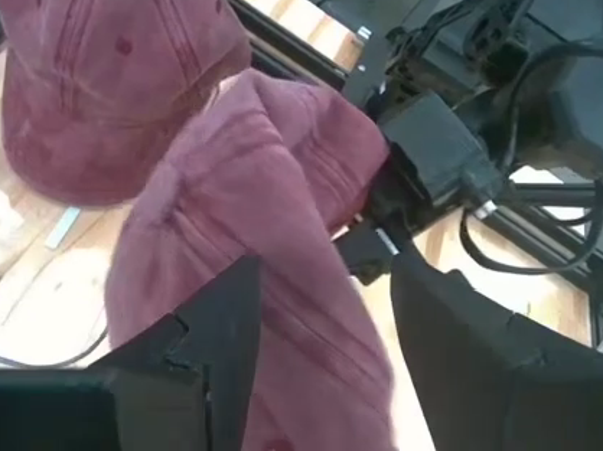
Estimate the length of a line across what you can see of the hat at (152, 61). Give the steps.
Real size ≈ 17.7 cm
Endpoints: (7, 72), (250, 54)
Size in pixels = √((250 − 7)² + (72 − 54)²) = 244 px
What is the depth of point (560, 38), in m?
0.30
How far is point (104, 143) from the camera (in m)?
0.34
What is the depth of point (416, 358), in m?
0.09
